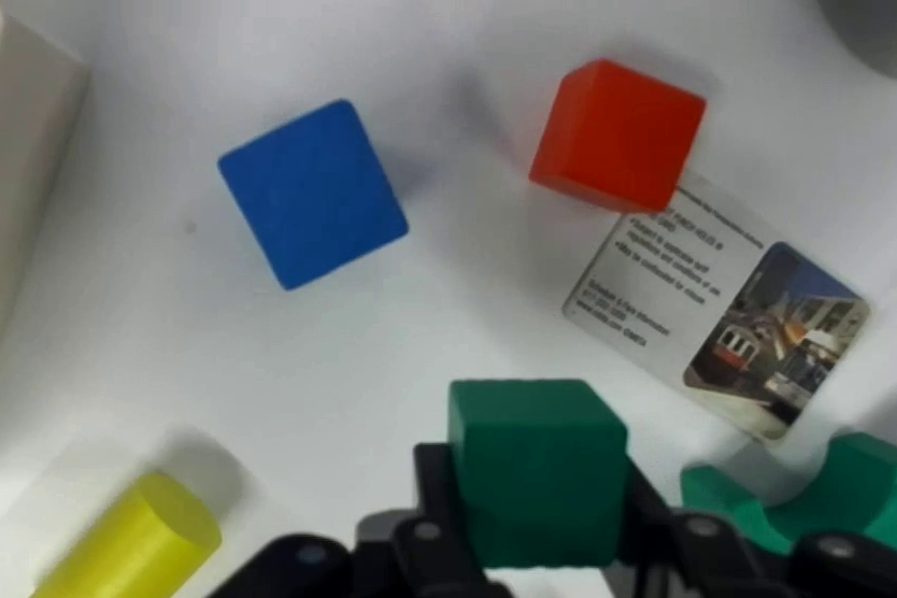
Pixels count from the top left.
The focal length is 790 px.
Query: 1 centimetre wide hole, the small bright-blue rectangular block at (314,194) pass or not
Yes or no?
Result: No
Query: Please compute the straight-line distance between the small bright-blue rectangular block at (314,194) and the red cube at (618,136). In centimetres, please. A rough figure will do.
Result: Approx. 8 centimetres
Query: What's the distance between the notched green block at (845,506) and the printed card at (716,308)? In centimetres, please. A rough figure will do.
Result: Approx. 7 centimetres
